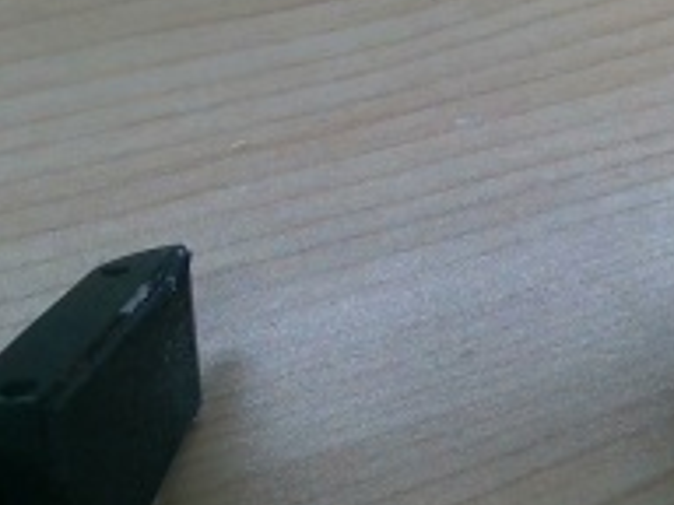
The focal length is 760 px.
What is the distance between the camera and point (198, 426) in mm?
104

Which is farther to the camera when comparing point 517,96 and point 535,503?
point 517,96

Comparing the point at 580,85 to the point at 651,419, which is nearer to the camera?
the point at 651,419

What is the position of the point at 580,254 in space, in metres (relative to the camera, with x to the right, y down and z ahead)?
(0.037, 0.000, 0.112)

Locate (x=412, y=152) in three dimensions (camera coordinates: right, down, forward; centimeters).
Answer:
(1.3, -1.6, 12.3)

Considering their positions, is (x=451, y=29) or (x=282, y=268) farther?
(x=451, y=29)

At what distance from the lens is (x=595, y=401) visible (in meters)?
0.101

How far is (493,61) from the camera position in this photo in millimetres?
132

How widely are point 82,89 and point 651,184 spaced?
0.096 metres

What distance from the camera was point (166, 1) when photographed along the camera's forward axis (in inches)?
5.64

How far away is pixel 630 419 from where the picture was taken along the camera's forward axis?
10.0 cm

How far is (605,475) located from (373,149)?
6.1 cm

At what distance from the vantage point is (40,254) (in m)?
0.119

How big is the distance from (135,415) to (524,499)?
5.1 cm

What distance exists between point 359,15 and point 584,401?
0.079m

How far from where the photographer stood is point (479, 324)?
0.108 meters

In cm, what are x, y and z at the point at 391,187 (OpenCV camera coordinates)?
(0.9, -1.0, 12.0)

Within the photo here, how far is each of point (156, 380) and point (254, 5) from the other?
0.085 meters

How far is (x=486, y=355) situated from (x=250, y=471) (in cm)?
3.5

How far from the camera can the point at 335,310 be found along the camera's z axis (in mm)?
111

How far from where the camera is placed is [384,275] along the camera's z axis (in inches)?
4.45
